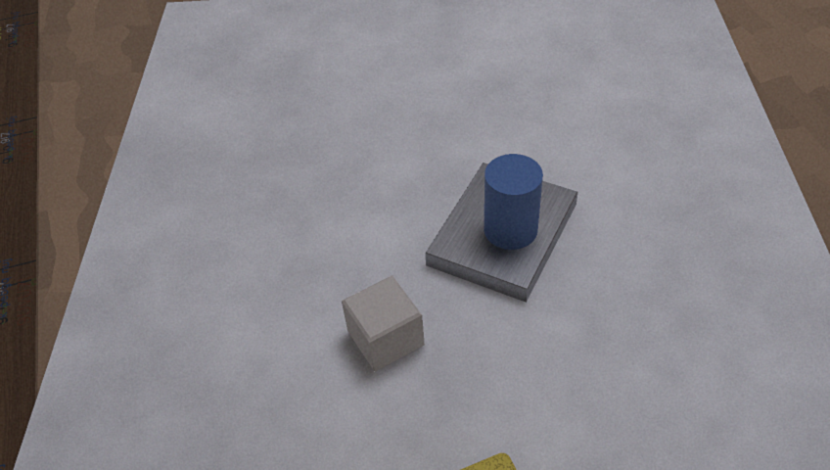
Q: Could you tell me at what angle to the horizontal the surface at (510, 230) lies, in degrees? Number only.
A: 90
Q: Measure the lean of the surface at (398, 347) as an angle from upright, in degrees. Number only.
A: 0
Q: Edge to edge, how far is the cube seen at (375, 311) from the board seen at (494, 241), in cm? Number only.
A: 3.1
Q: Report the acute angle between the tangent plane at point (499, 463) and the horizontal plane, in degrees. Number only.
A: 0
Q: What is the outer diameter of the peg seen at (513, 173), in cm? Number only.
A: 2.9
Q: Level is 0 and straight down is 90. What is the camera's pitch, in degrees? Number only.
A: 49
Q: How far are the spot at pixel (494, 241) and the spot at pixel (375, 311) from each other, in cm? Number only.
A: 8.2
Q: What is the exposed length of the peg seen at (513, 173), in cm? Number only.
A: 4.2
